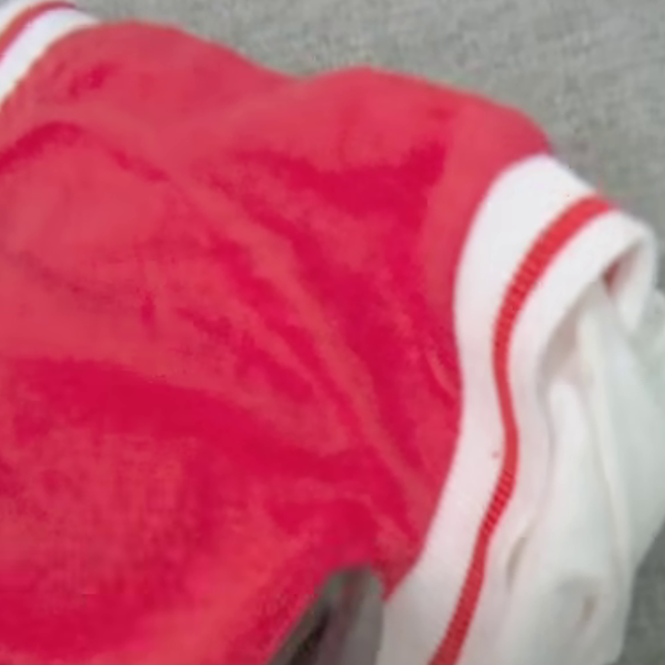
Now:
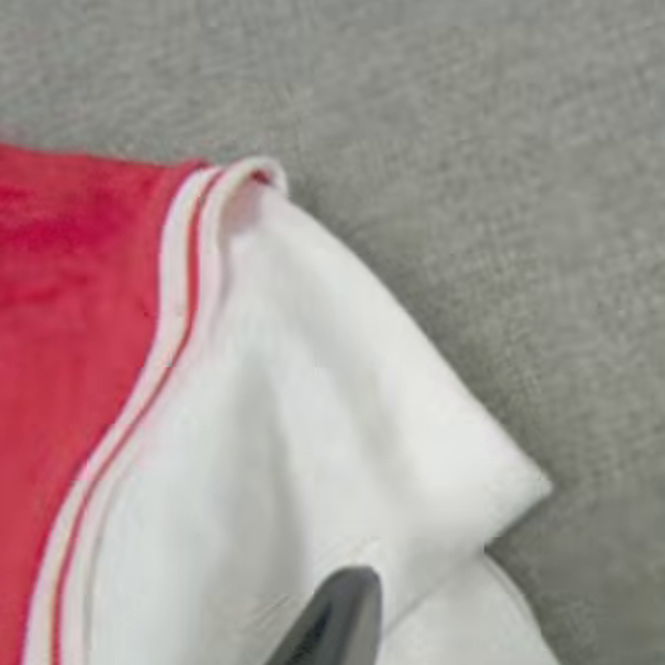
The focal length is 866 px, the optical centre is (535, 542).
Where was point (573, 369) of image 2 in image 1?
out of view
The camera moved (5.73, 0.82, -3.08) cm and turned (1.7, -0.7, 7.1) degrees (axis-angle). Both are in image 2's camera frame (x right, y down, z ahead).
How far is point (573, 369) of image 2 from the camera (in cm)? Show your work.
Same point in image 1: out of view, so can't triangulate
Depth by eye ≈ 13.9 cm
